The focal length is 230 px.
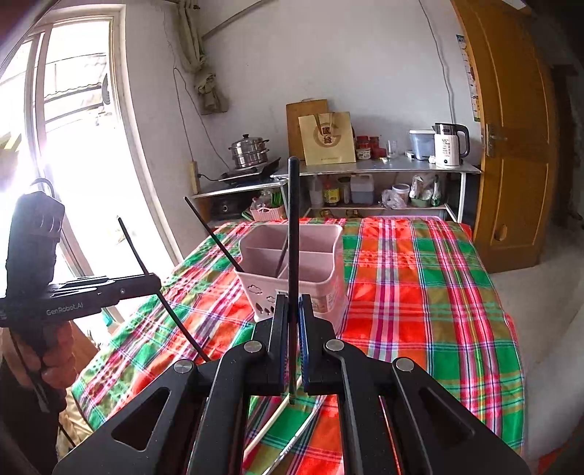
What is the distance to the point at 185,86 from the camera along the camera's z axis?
1.227 meters

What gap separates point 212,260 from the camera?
1.926 feet

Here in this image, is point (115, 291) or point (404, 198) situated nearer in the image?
point (115, 291)

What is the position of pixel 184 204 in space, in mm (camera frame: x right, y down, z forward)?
(-746, -285, 1445)

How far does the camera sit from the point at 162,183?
4.156ft

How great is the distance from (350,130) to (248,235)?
111.9cm

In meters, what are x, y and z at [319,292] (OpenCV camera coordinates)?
(0.036, 0.058, 0.272)

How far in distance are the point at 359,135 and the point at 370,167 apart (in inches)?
17.69

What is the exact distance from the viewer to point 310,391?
6.6 centimetres

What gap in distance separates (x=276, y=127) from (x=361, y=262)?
144.4 centimetres

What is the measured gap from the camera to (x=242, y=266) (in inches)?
13.50

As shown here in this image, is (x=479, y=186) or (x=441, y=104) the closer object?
(x=479, y=186)

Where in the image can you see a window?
(73, 128)

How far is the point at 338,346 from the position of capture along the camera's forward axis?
77 mm

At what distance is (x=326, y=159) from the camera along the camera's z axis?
1.297m

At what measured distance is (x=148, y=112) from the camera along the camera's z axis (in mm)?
1042

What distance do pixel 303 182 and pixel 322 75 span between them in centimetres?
81.3

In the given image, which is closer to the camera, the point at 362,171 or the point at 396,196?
the point at 362,171
